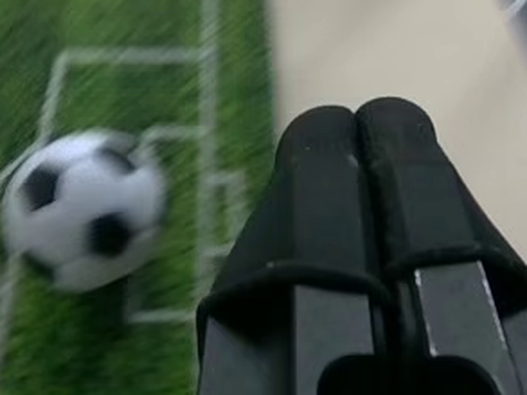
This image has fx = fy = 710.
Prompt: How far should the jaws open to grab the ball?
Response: Approximately 2.4 cm

